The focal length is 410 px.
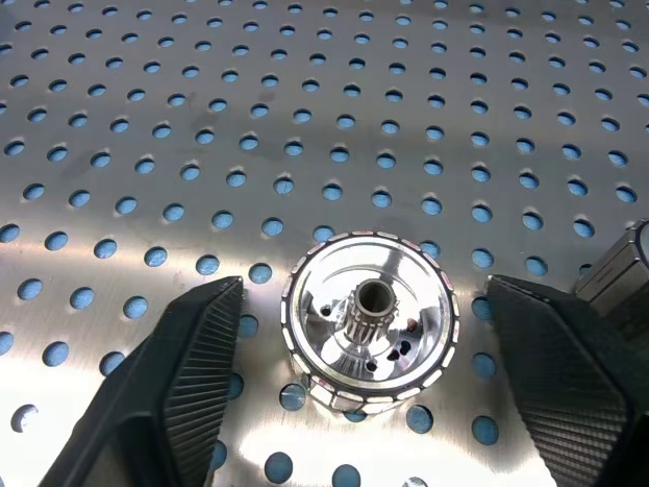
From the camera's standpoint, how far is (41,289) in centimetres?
11.3

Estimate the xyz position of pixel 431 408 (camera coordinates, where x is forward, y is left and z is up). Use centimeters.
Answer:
(10.1, -2.6, -4.0)

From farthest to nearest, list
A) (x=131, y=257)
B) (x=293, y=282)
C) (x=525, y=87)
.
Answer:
(x=525, y=87), (x=131, y=257), (x=293, y=282)

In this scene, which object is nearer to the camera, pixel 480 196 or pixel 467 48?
pixel 480 196

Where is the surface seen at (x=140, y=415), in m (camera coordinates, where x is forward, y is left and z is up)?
(0.058, 0.026, -0.025)

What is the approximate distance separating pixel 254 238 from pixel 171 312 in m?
0.048

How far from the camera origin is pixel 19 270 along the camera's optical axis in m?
0.115

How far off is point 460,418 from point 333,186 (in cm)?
7.7

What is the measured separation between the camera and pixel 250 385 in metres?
0.103

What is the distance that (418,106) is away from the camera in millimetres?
152

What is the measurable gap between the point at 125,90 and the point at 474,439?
6.40 inches

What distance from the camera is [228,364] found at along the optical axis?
3.47 inches

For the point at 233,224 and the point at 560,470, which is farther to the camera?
the point at 233,224

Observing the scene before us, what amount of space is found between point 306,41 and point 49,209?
11.6 centimetres

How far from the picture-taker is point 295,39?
0.170 m

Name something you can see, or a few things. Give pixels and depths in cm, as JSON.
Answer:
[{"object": "metal roller", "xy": [370, 320], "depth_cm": 8.5}]

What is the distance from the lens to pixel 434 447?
97 mm

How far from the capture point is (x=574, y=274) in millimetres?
120
